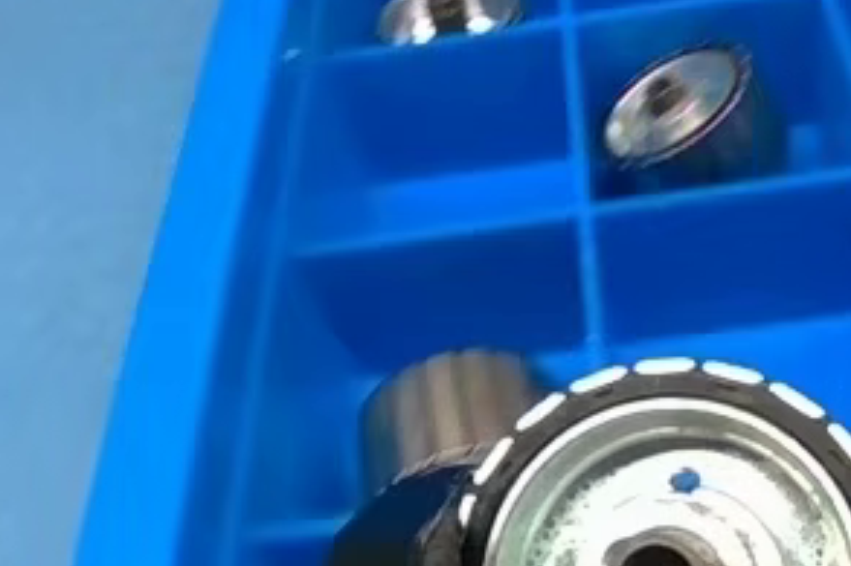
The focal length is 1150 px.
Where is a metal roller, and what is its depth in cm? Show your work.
Location: (440, 407)
Opposite edges: (361, 438), (538, 381)
Apparent span = sqrt((538 - 361)**2 + (438 - 381)**2) = 186 px
Physical span ~ 2.7 cm
Distance from the camera = focal length * physical span / apparent span = 1150 * 2.7 / 186 = 16.7 cm
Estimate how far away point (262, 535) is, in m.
0.152
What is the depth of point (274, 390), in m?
0.169
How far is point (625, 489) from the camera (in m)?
0.096
